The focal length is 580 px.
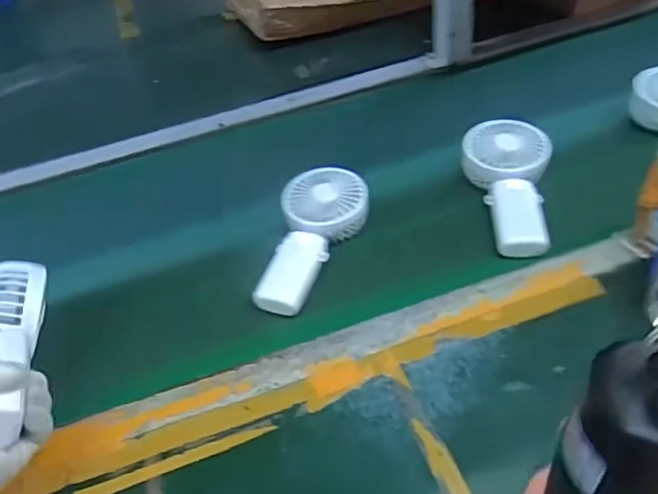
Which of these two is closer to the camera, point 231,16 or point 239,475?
point 239,475

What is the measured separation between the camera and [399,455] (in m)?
0.44

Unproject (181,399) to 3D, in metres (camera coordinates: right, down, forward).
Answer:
(-0.129, 0.134, 0.496)

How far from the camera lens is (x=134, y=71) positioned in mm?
1004

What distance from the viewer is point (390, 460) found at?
0.44 m

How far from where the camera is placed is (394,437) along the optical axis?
0.45m

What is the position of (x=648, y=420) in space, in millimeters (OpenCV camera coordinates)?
(75, 41, 138)

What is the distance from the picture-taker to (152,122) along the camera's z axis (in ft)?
3.41

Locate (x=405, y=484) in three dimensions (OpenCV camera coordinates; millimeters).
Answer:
(57, 177, 425)

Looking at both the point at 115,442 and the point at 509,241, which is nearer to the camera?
the point at 115,442

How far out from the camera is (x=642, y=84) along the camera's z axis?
687 mm

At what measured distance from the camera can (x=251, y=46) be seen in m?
1.02

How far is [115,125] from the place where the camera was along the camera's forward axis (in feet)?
3.37

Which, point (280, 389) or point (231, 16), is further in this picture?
point (231, 16)

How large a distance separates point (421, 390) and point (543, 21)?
0.68 meters

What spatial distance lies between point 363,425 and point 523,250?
0.24m

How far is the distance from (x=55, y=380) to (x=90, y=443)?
8.4 cm

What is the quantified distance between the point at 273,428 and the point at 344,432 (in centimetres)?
5.7

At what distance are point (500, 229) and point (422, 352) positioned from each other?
0.534 ft

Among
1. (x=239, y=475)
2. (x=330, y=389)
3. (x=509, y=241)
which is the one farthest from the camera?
(x=509, y=241)

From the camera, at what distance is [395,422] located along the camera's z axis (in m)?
0.46

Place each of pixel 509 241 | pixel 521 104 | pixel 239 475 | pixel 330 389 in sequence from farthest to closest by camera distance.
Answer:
pixel 521 104
pixel 509 241
pixel 330 389
pixel 239 475
